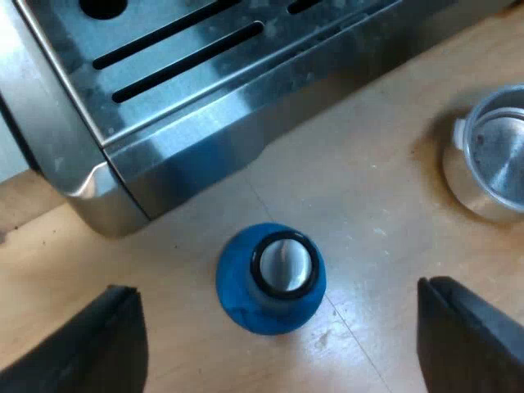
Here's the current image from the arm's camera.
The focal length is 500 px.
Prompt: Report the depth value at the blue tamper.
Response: 6.6 inches.

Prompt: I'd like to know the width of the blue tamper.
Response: 1.9 inches.

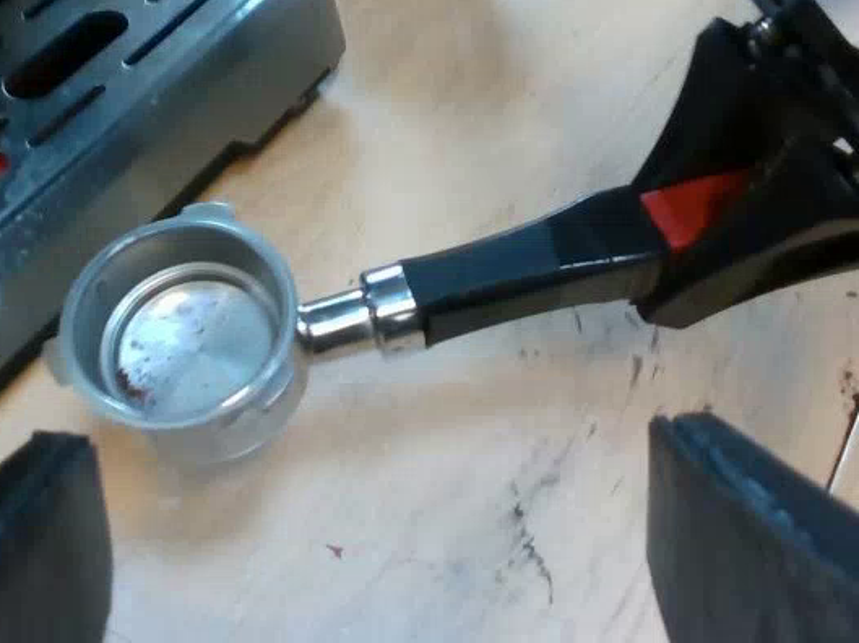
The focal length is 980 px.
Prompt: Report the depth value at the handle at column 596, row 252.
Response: 10.5 inches.

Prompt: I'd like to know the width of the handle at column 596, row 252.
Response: 1.0 inches.

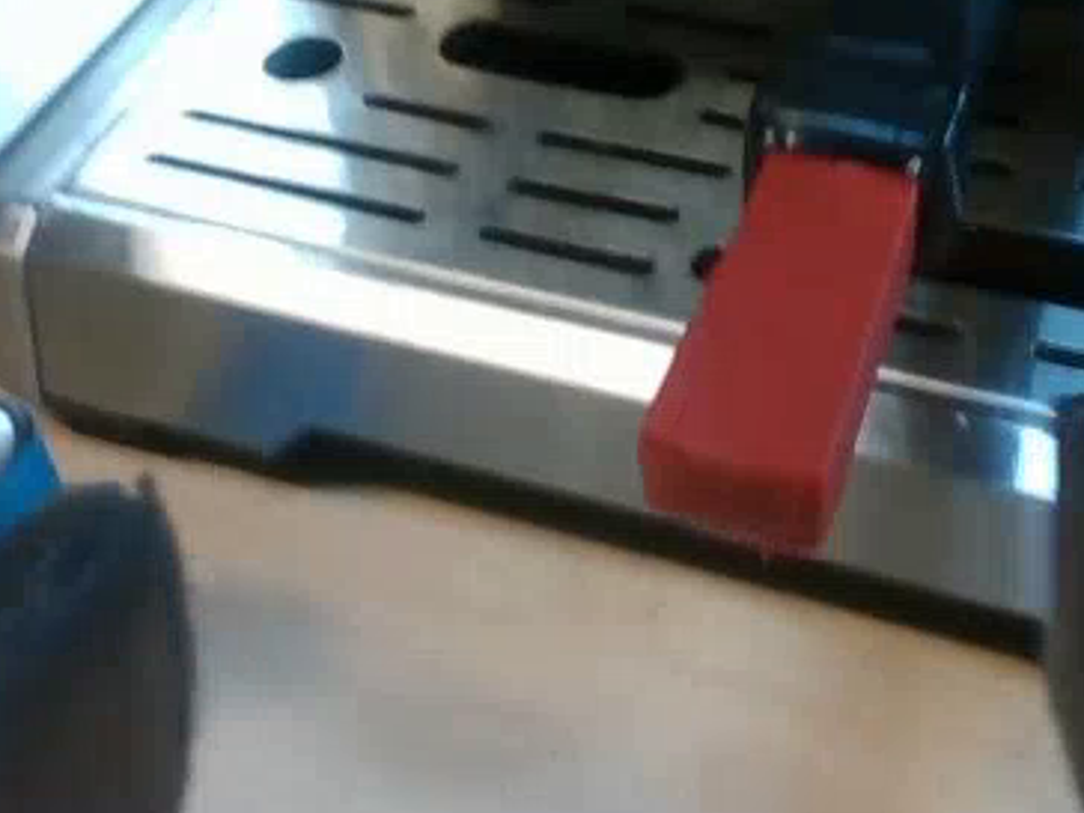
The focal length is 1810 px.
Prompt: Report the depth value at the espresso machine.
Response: 15.6 inches.

